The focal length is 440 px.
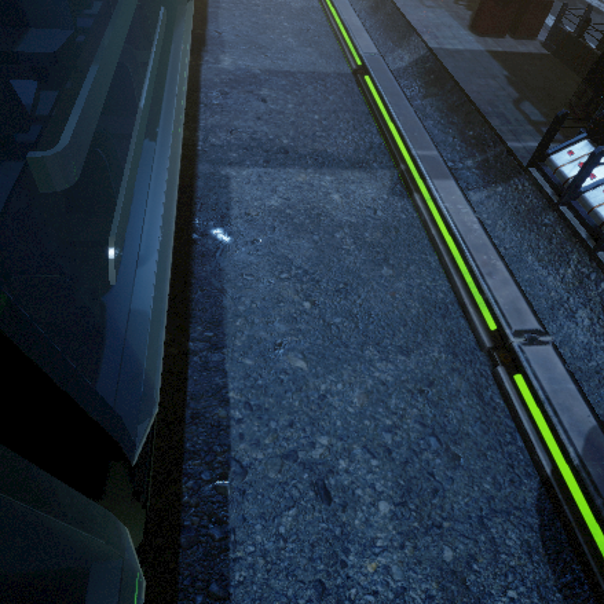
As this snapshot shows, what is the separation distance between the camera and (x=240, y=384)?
660cm

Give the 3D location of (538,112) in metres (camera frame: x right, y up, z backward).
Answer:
(5.87, 4.77, -10.76)

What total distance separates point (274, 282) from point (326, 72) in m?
8.85

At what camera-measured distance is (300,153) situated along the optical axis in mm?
10366

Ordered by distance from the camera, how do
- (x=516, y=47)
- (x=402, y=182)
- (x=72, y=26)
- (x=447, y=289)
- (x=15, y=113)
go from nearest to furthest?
(x=15, y=113) < (x=72, y=26) < (x=447, y=289) < (x=402, y=182) < (x=516, y=47)

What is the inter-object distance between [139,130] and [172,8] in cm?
480

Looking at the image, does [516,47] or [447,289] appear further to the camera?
[516,47]

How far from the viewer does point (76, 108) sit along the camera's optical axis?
2.48m

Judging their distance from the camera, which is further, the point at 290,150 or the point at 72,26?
the point at 290,150

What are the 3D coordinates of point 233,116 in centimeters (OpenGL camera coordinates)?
(-182, 491, -1104)

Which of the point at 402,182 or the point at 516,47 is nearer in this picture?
the point at 402,182

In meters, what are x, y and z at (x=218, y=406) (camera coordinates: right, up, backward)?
(-1.20, -1.44, -6.36)

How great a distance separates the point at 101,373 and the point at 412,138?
28.7ft

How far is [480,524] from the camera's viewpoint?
592 centimetres

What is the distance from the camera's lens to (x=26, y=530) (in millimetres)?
1796

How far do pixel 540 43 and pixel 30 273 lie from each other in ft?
54.6

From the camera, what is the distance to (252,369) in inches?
267

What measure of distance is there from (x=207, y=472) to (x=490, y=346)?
476cm

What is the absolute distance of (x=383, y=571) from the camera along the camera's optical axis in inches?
215

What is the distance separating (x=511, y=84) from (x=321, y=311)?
9.01m

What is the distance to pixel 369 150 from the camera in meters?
10.8

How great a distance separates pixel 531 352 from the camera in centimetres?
670

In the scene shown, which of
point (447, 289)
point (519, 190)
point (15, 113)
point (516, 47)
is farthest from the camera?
point (516, 47)
